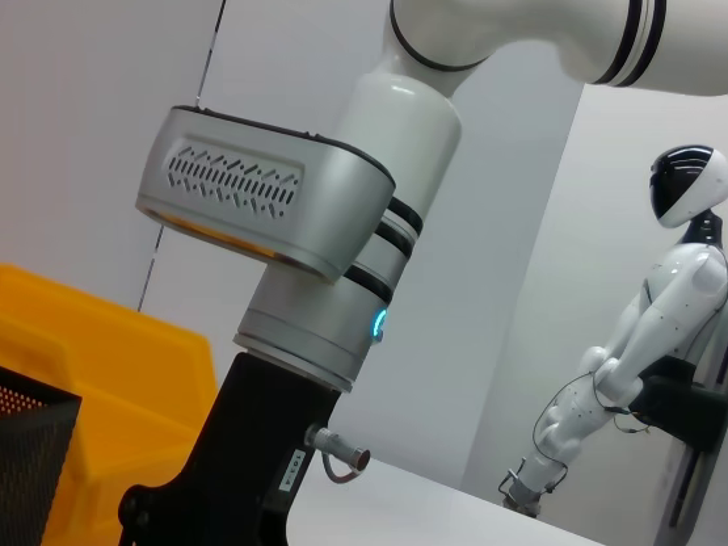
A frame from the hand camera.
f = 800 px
Q: What's the distance from my viewpoint to the trash can @ <88, 362>?
(a) 0.38 m (b) 0.56 m
A: b
Q: How far into the scene is the point at <630, 407>, counting from the camera?
(a) 3.64 m (b) 1.92 m
A: b
Q: Please tell me the depth of the point at <89, 192> as seen from the camera.
(a) 1.47 m (b) 0.39 m (c) 0.76 m
A: c
Q: How far are the trash can @ <88, 362> and the point at <651, 452> from each other?
(a) 2.20 m (b) 0.58 m (c) 1.13 m (d) 0.30 m
A: a
Q: In this picture, how far from the camera is the point at <607, 133>?
(a) 4.89 m (b) 2.48 m
A: b
